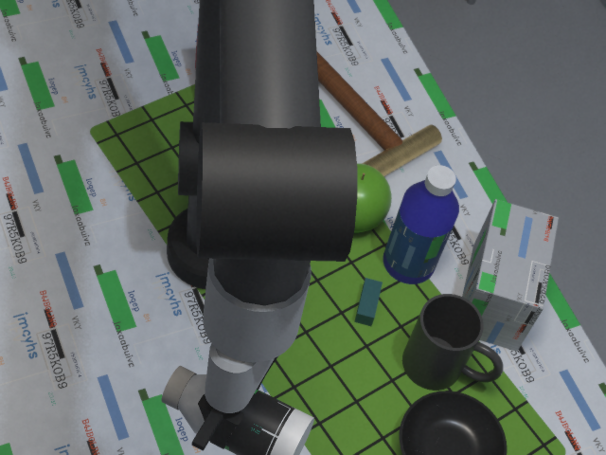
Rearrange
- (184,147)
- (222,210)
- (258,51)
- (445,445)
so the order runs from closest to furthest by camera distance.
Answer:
(222,210), (258,51), (184,147), (445,445)

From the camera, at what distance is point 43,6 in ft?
4.696

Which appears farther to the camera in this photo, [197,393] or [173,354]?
[173,354]

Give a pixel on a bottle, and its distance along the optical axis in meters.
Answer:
(258, 423), 0.792 meters

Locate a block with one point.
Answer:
(368, 301)

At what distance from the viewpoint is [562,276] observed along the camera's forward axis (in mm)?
2227

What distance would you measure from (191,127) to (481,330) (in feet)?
1.172

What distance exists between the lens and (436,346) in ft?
3.685

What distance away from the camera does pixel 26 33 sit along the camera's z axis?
4.601 ft

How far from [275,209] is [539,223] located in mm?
698

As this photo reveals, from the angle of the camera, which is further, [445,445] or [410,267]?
[410,267]

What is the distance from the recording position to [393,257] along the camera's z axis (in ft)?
4.087

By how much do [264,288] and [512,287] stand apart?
0.585 meters

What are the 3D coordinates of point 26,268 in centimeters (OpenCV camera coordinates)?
(-30.1, 4.5, 121.8)

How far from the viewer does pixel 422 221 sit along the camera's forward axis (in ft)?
3.840

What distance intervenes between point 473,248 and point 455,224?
4.5cm

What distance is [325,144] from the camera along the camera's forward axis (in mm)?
585

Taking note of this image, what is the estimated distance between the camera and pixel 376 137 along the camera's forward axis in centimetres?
136.0

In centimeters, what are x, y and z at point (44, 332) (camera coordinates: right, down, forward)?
(-27.3, 11.1, 117.9)
